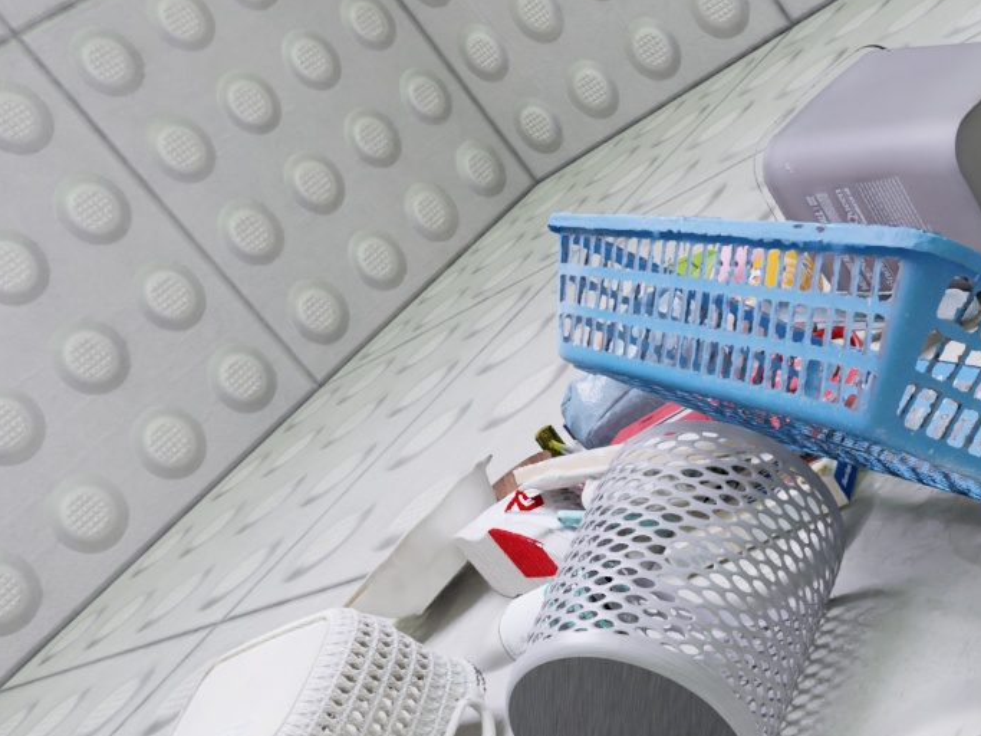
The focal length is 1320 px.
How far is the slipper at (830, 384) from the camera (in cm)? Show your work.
Edge pixels: (751, 376), (865, 345)
Real size across the line of sight ≈ 9.4 cm
Size in the image = √((865 - 751)² + (376 - 345)²) = 118 px
Distance from the camera = focal length × real size / size in the image = 1320 × 9.4 / 118 = 105.2 cm
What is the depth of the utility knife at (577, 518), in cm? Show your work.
Edge pixels: (502, 522), (674, 517)
Real size across the line of sight ≈ 13.7 cm
Size in the image = √((674 - 502)² + (522 - 517)²) = 172 px
Distance from the camera = focal length × real size / size in the image = 1320 × 13.7 / 172 = 105.1 cm
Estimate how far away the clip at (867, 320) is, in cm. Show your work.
Edge pixels: (777, 316), (980, 304)
Real size across the line of sight ≈ 17.8 cm
Size in the image = √((980 - 777)² + (316 - 304)²) = 203 px
Distance from the camera = focal length × real size / size in the image = 1320 × 17.8 / 203 = 115.7 cm
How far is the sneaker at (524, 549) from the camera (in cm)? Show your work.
Edge pixels: (455, 538), (574, 537)
Real size across the line of sight ≈ 10.2 cm
Size in the image = √((574 - 455)² + (538 - 537)²) = 119 px
Distance from the camera = focal length × real size / size in the image = 1320 × 10.2 / 119 = 113.1 cm
